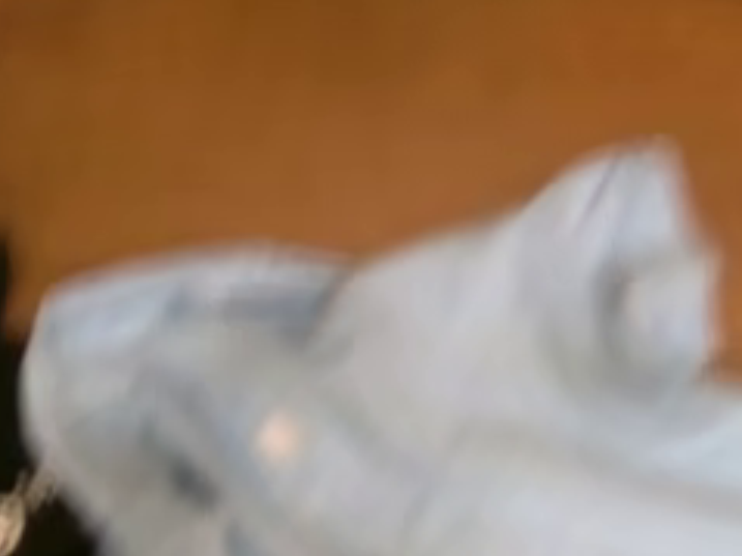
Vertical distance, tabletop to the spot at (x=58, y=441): 25 millimetres
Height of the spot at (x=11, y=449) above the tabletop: 33 millimetres
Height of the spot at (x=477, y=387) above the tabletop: 0 millimetres
